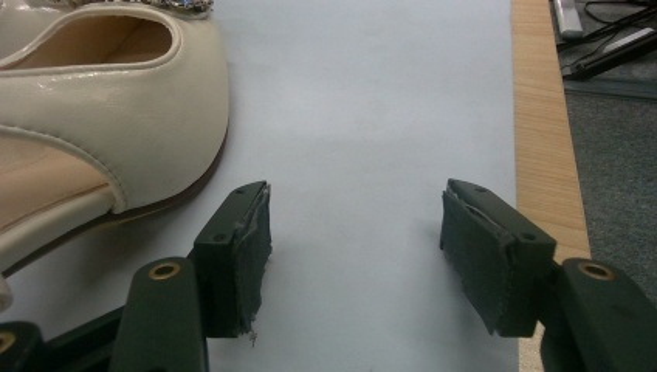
The distance from the camera to the point at (403,180) is 4.9 inches.
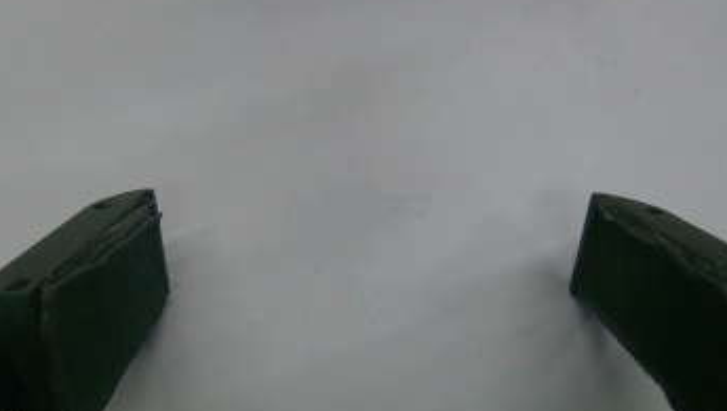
The distance from the camera to the point at (110,41) is 5.0 inches.
